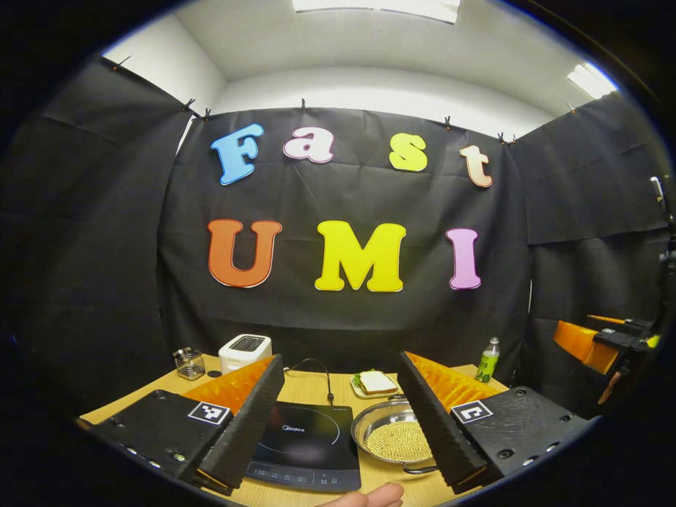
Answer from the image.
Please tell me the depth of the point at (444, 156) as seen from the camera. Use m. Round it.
0.94
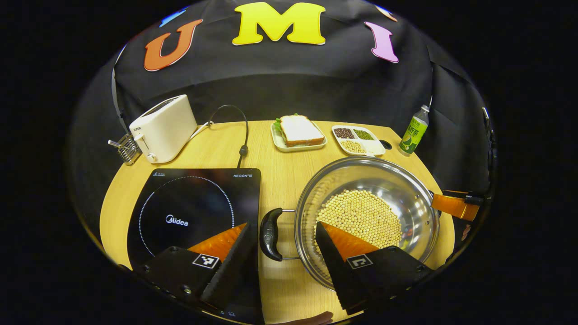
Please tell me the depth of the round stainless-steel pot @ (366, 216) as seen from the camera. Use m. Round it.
0.21
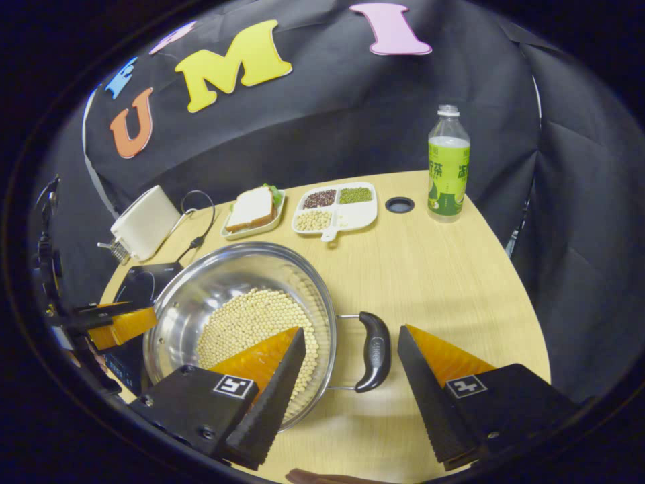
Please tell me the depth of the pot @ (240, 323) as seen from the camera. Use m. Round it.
0.26
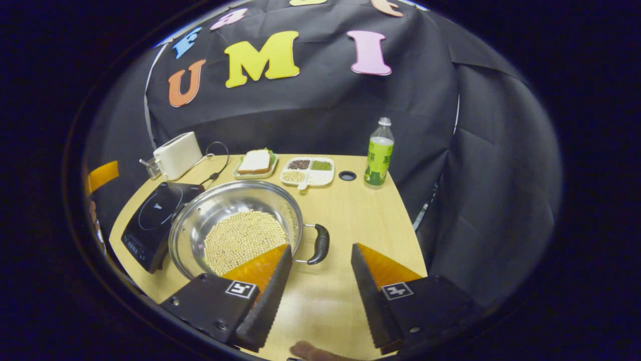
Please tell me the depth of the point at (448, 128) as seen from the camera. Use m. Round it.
0.55
